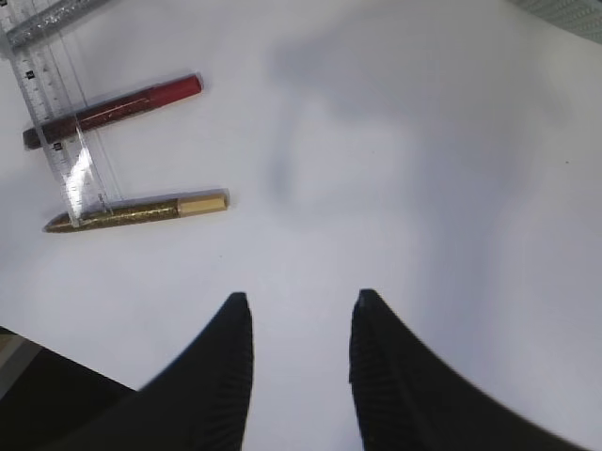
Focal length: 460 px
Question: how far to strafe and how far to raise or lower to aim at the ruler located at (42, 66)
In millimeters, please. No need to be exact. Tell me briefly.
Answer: 170 mm left and 30 mm up in the tool frame.

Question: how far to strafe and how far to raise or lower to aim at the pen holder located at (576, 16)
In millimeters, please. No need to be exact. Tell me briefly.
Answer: 152 mm right and 64 mm up in the tool frame.

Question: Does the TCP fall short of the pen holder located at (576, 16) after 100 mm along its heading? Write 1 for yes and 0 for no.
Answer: 1

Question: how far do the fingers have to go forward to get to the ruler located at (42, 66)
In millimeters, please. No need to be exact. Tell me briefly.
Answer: 234 mm along the approach axis.

